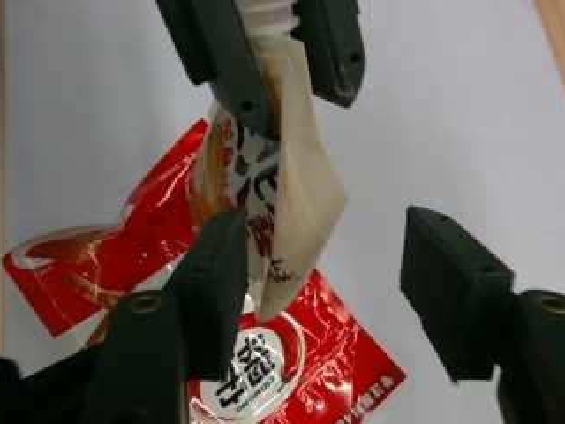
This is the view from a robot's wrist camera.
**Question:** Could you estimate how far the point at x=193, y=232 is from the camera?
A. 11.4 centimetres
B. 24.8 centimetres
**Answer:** B. 24.8 centimetres

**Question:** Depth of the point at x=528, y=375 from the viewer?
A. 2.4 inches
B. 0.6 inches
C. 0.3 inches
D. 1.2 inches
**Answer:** A. 2.4 inches

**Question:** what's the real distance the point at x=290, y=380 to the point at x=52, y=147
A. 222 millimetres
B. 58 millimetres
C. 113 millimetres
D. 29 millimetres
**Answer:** A. 222 millimetres

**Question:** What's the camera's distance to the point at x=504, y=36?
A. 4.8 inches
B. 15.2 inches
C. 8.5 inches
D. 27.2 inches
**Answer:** B. 15.2 inches

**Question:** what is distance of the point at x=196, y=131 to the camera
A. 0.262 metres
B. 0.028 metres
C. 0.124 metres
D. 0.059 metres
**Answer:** A. 0.262 metres

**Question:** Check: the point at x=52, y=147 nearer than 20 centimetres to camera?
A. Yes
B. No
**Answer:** B. No

